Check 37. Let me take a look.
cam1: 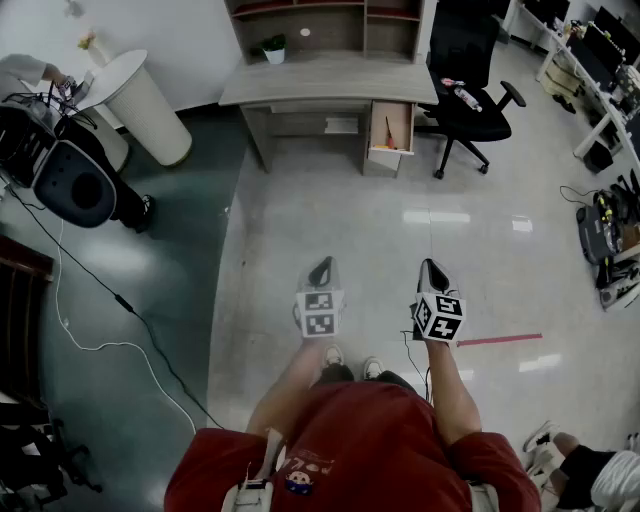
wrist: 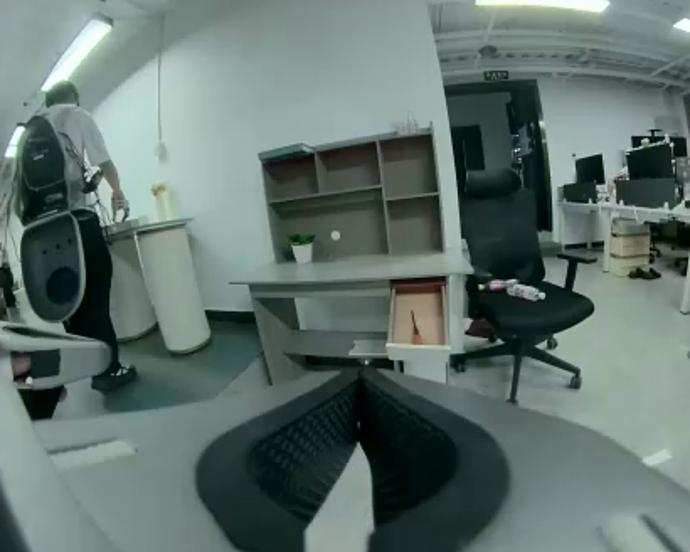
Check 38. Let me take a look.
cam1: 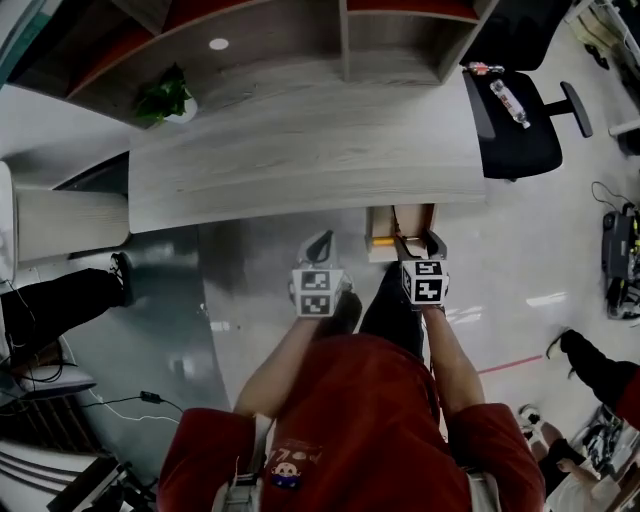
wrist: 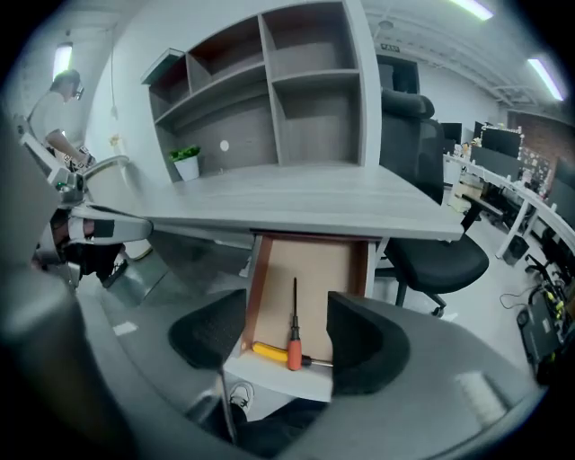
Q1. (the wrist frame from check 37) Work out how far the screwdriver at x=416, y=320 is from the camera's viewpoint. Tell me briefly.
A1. Roughly 91.3 cm.

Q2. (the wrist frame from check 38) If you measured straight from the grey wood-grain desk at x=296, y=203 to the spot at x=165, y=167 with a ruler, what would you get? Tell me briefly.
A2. 83.0 cm or so.

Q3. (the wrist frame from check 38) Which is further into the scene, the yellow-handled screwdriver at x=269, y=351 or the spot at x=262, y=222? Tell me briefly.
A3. The yellow-handled screwdriver at x=269, y=351 lies farther out.

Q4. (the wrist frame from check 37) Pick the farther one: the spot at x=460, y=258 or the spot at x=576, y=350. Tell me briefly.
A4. The spot at x=576, y=350 is further.

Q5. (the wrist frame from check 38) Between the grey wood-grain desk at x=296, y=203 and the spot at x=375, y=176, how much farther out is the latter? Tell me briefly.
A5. Roughly 8.3 cm.

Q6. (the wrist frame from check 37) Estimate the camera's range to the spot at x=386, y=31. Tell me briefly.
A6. Looks like 96.8 cm.

